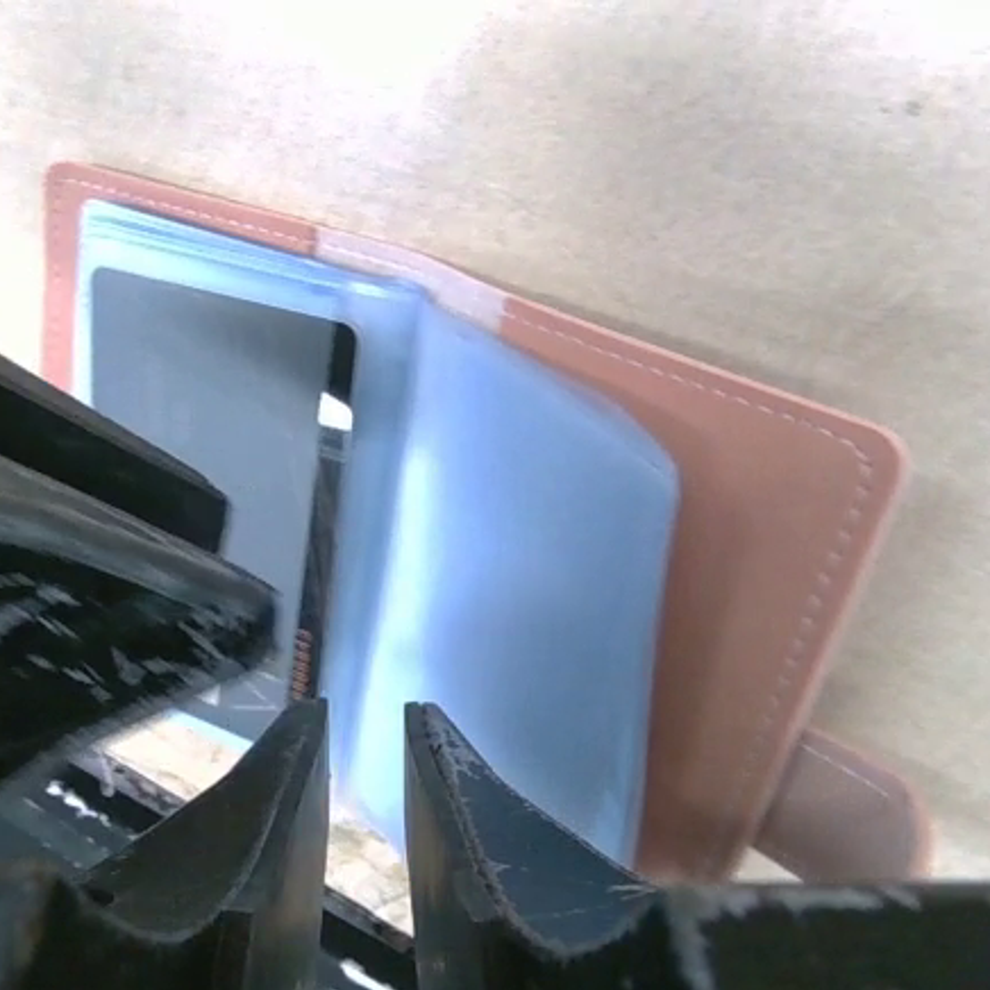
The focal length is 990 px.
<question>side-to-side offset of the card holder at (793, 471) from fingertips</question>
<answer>5.6 cm to the right</answer>
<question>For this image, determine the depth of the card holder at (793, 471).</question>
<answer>Around 12.7 cm</answer>
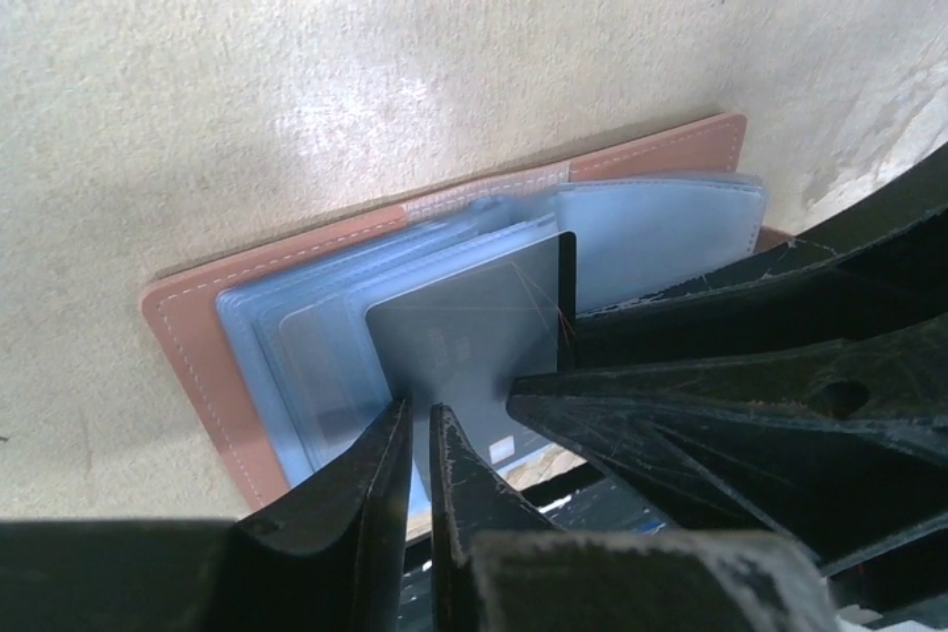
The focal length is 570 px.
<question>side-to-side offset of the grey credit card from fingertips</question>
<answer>1.4 cm to the right</answer>
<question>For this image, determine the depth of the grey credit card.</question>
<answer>Around 14.7 cm</answer>
